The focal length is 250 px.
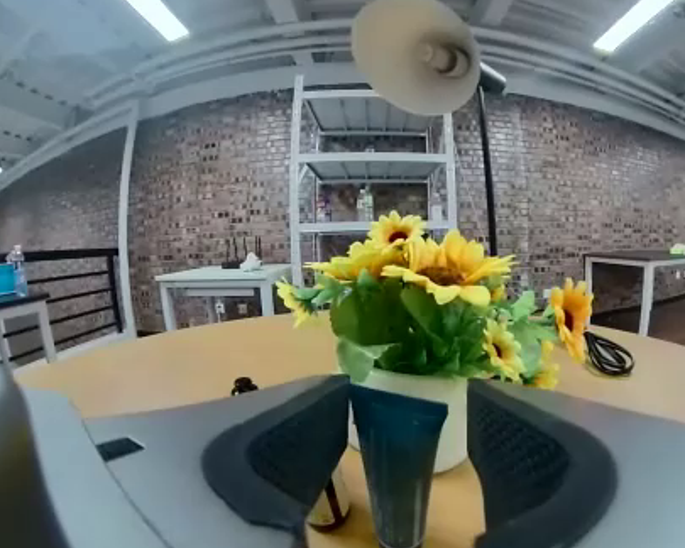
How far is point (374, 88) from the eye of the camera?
0.915 feet

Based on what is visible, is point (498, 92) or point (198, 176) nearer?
point (498, 92)

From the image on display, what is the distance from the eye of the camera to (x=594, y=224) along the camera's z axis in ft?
5.735

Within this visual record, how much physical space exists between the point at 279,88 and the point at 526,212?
8.595 ft

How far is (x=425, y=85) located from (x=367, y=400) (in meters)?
0.346

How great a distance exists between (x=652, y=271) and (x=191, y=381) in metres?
2.596

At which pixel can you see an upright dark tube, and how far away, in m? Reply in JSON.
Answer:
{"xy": [396, 455], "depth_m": 0.093}

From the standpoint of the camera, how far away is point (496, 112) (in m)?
1.834

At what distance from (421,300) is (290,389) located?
84mm

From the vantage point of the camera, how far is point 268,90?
2.150 meters

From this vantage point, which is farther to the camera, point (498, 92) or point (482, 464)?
point (498, 92)

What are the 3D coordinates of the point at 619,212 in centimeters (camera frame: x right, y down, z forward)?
(293.1, -63.7, 166.1)

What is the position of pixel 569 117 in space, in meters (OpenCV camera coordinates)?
(2.262, -1.654, 1.675)

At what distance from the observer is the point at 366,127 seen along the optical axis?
6.416 feet

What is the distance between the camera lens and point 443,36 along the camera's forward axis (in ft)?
0.653

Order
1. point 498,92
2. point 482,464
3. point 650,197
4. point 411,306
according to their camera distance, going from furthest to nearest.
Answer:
1. point 650,197
2. point 498,92
3. point 411,306
4. point 482,464

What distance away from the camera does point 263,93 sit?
218.3cm

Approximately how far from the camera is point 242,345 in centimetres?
45.5
